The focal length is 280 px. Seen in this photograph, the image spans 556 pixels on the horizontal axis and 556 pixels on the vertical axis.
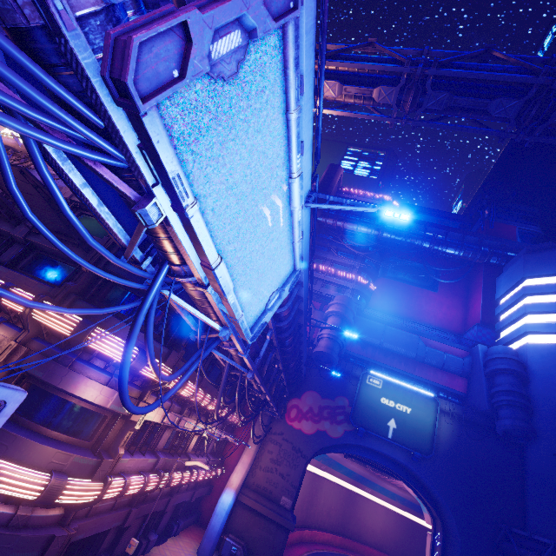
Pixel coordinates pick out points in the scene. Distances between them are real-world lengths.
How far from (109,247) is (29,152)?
9.77 m

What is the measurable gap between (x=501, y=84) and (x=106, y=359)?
2000 cm

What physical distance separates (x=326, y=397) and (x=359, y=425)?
3.94m

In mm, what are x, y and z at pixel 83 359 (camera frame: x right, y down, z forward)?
(-7748, 3241, 11094)

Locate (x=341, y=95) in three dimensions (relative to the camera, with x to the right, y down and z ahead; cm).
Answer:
(332, -951, 1446)

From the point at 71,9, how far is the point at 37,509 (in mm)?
14336

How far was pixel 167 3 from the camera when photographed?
16.1ft

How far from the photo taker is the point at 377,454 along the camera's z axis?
28000 millimetres

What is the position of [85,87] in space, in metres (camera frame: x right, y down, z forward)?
(-2.09, -2.08, 3.03)

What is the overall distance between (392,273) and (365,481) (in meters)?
36.9

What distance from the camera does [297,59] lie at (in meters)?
4.46

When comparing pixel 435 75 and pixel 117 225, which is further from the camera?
pixel 435 75

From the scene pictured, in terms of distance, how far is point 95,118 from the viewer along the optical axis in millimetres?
3631

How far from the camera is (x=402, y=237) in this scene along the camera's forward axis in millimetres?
45969

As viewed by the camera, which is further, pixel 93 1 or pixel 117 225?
pixel 117 225

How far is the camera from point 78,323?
413 inches

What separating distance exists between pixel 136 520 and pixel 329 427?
56.8 feet

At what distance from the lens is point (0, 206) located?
14195 millimetres

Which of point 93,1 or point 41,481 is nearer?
point 93,1

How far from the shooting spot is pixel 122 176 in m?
4.45

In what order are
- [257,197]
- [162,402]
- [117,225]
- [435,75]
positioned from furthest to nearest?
[435,75]
[162,402]
[117,225]
[257,197]

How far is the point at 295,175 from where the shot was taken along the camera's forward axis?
20.1 ft

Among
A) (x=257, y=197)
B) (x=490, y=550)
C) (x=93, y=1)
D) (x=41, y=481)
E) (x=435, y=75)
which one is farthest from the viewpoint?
(x=490, y=550)
